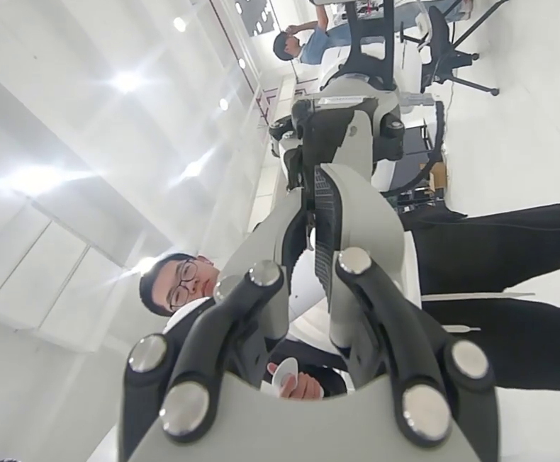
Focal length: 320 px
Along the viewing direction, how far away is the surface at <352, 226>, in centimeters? 9.7 centimeters
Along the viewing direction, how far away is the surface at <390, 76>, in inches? 8.9 inches
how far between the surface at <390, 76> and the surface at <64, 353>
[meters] 4.786 meters
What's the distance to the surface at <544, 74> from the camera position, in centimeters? 147.9 centimeters
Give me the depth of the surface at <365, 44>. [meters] 0.227 meters
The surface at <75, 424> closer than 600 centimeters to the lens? yep
